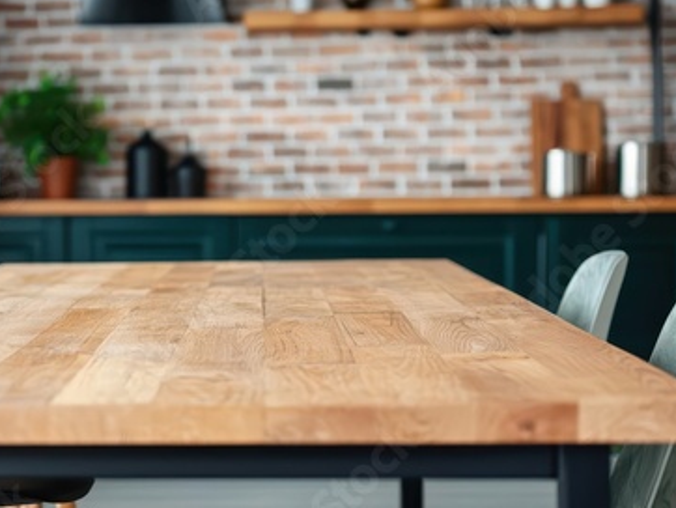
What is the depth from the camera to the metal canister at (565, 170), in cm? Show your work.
Edges: (560, 147), (560, 198)
True size parallel to the image plane ≈ 20.2 cm
Apparent size = 198 - 147 = 51 px
Focal length ≈ 1360 px
Depth = focal length · true size / apparent size = 1360 · 20.2 / 51 = 538.7 cm
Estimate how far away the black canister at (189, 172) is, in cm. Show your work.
Edges: (188, 153), (188, 197)
True size parallel to the image plane ≈ 18.4 cm
Apparent size = 197 - 153 = 44 px
Depth = focal length · true size / apparent size = 1360 · 18.4 / 44 = 568.7 cm
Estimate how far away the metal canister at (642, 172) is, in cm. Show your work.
Edges: (636, 140), (636, 197)
True size parallel to the image plane ≈ 23.3 cm
Apparent size = 197 - 140 = 57 px
Depth = focal length · true size / apparent size = 1360 · 23.3 / 57 = 555.9 cm
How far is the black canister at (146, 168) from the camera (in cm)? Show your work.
Edges: (147, 129), (147, 197)
True size parallel to the image plane ≈ 28.3 cm
Apparent size = 197 - 129 = 68 px
Depth = focal length · true size / apparent size = 1360 · 28.3 / 68 = 566.0 cm
